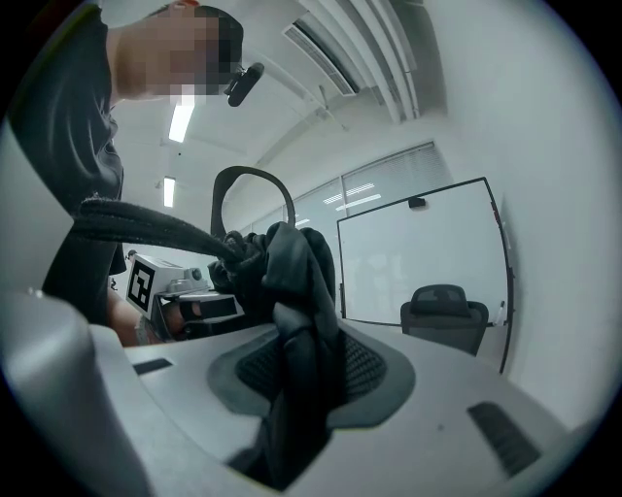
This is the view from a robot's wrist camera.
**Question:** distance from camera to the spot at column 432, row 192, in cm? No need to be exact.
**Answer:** 77 centimetres

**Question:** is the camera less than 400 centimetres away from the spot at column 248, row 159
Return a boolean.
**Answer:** True

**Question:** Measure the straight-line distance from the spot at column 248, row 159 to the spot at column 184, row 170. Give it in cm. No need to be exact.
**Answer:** 145 centimetres

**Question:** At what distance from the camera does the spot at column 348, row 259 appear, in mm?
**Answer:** 1233 millimetres

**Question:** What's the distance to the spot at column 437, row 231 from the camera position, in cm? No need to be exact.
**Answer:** 76 centimetres

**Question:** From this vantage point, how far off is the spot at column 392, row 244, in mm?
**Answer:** 976 millimetres

